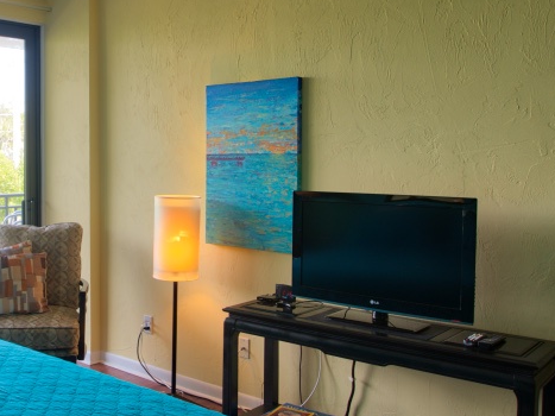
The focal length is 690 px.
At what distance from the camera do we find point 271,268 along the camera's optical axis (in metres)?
3.75

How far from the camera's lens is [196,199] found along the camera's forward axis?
3.71m

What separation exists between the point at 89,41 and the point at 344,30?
69.3 inches

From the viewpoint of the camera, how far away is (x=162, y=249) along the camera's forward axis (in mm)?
3654

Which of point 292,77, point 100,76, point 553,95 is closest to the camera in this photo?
point 553,95

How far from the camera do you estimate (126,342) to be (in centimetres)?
442

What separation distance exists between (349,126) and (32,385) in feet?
6.57

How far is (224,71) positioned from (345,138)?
2.69 ft

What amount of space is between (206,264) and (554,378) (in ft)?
5.91

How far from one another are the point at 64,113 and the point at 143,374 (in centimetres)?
179

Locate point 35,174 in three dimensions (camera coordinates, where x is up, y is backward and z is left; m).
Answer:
(0.24, -4.63, 1.70)

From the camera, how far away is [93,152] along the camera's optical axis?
437 cm

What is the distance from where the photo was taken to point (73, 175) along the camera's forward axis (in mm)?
4461

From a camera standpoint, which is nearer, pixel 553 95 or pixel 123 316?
pixel 553 95

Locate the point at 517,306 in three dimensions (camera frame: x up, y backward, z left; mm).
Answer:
(-383, -3094, -920)

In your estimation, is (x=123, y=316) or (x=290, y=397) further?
(x=123, y=316)

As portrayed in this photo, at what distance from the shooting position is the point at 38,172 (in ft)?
15.2

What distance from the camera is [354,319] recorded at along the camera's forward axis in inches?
127

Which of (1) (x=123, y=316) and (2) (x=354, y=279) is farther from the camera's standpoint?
(1) (x=123, y=316)

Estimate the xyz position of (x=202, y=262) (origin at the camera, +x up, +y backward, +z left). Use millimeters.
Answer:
(-307, -4000, 447)

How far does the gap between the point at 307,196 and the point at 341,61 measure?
2.31ft

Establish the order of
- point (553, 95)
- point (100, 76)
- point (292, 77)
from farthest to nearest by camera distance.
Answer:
point (100, 76), point (292, 77), point (553, 95)

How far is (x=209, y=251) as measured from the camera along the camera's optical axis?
3.97 m
